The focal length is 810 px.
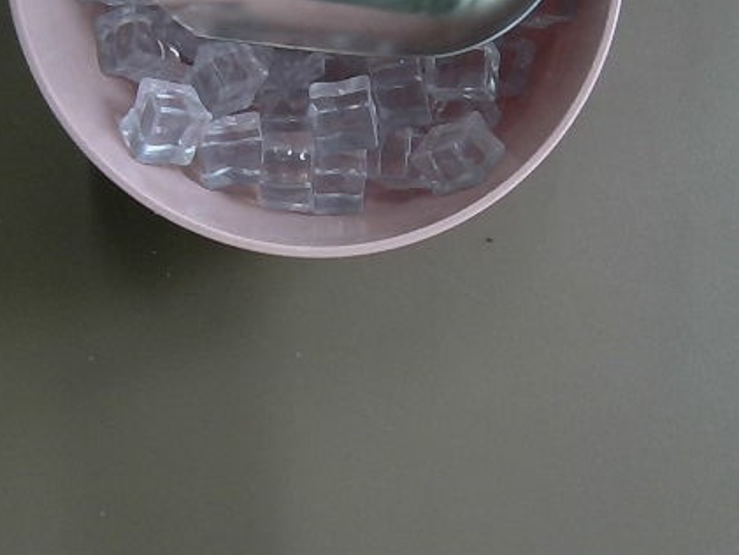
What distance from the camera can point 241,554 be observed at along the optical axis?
14.37 inches

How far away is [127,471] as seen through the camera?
363mm

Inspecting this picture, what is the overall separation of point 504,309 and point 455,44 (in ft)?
0.436

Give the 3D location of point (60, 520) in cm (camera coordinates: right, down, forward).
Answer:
(-13.6, 10.7, 36.4)

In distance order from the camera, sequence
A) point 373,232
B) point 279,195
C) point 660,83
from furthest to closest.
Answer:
point 660,83, point 279,195, point 373,232

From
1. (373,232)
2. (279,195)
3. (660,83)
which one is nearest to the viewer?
(373,232)

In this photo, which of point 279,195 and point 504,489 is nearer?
point 279,195

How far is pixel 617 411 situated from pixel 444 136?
156mm

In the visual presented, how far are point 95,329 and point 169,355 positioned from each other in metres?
0.034

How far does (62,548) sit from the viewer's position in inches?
14.36

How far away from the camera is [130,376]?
36.1 cm

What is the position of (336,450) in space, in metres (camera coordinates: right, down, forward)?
(-0.015, 0.077, 0.363)

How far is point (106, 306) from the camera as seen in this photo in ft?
1.178

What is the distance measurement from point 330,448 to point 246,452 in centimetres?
3.7

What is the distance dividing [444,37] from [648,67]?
134 mm

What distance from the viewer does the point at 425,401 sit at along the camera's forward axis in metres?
0.362

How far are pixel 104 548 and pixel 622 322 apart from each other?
25.0 centimetres

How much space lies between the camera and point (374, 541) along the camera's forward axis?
36.5cm

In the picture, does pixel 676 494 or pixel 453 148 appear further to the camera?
pixel 676 494

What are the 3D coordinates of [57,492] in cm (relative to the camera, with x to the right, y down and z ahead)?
(-13.7, 9.5, 36.3)

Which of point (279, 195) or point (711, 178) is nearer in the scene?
point (279, 195)

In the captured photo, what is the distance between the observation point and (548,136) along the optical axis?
0.260 m

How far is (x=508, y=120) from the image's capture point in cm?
28.9
